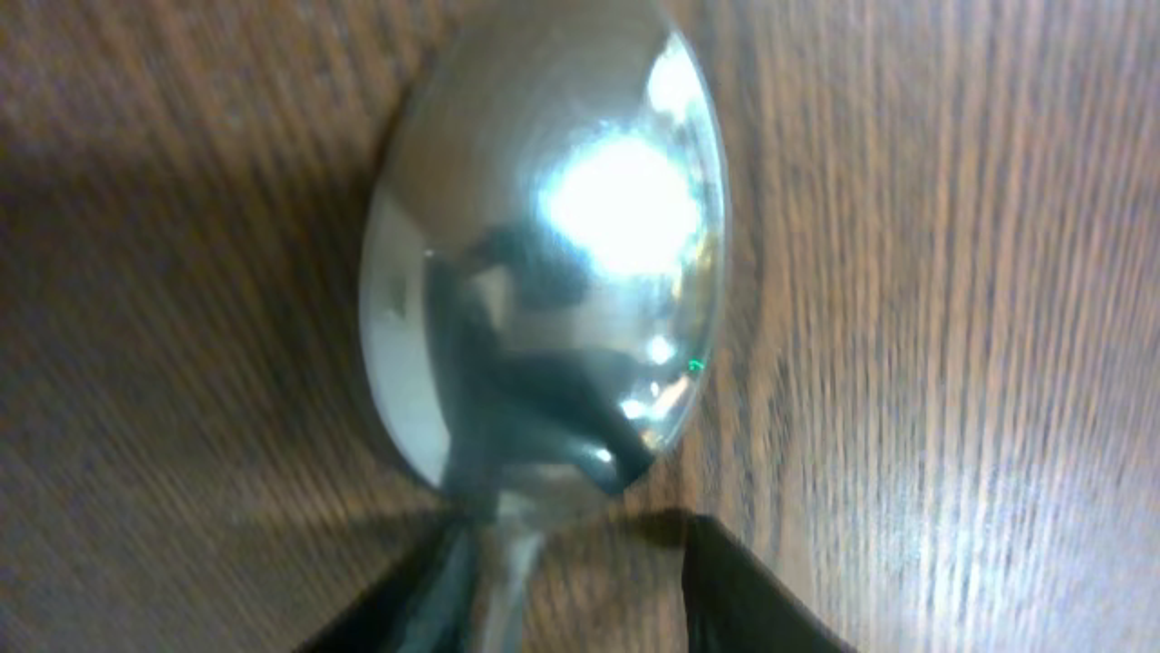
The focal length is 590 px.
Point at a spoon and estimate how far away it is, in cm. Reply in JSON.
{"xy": [546, 247], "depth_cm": 7.0}
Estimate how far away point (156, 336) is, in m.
0.078
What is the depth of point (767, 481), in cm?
9.4
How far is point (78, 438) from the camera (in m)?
0.084
